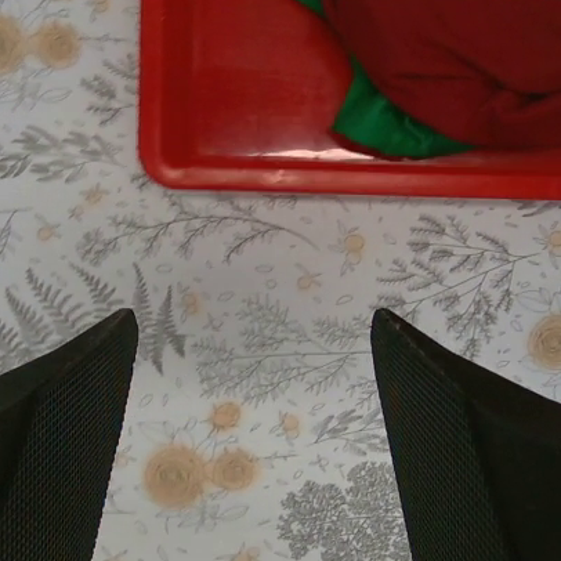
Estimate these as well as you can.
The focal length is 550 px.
Query: Looking at the image, how far left or right of the fingertips is the cloth at column 510, row 29, in inches? A rough figure will do.
Result: 5 inches to the right
Query: How far past the fingertips, in the pointing direction, is the red tray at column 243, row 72, in inches? A rough figure will do.
Result: 9 inches
Query: I need the approach-axis distance from the fingertips to the cloth at column 510, row 29. (Unit: inches) A rough figure will do.
Result: 8 inches
